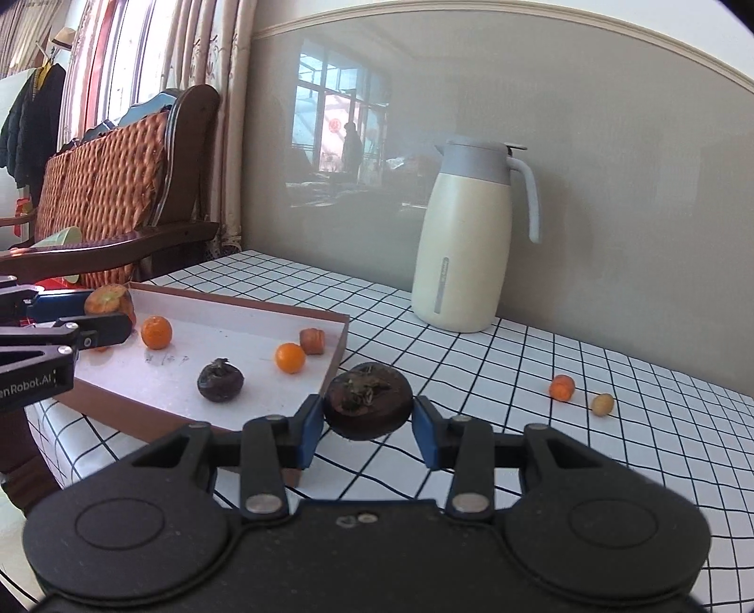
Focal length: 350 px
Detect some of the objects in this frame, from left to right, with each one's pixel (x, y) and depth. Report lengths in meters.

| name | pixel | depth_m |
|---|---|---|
| reddish brown fruit piece | [111, 298] | 0.175 |
| brown wooden sofa | [131, 188] | 0.667 |
| beige floral curtain | [209, 42] | 0.607 |
| reddish brown fruit piece | [312, 340] | 0.386 |
| cream thermos jug | [463, 256] | 0.449 |
| small yellow fruit | [602, 404] | 0.321 |

